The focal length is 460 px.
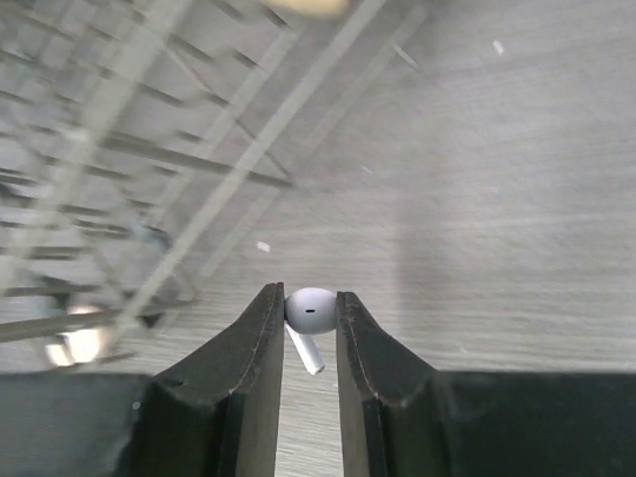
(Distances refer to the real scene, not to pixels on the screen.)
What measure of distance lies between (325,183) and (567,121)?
0.422ft

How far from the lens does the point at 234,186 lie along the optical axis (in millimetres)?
303

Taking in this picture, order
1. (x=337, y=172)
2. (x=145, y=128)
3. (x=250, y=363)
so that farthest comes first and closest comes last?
(x=145, y=128)
(x=337, y=172)
(x=250, y=363)

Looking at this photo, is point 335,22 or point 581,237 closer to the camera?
point 581,237

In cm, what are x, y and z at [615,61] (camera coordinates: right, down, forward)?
(13.7, -8.1, 21.1)

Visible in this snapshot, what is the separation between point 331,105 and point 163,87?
0.129 metres

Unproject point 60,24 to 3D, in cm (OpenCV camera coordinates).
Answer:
(-19.4, -16.2, 34.9)

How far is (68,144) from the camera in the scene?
370mm

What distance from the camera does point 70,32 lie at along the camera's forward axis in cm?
34.5

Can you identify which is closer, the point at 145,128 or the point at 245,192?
the point at 245,192

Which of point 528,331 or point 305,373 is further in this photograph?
point 305,373

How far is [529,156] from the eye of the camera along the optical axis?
0.226m

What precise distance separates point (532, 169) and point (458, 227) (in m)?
0.045

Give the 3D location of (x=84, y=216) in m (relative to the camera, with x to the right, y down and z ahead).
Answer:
(-0.186, -0.018, 0.366)

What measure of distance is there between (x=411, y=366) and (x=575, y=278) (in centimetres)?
16.8

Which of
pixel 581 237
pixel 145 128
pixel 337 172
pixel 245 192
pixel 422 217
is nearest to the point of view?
pixel 581 237

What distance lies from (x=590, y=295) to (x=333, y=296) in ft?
0.457

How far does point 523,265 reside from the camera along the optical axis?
0.226m

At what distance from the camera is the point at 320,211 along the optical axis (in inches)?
10.84

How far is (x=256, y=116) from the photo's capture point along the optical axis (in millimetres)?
295

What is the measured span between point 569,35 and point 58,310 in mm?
300

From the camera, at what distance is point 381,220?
0.849 ft

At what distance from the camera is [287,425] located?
0.922ft
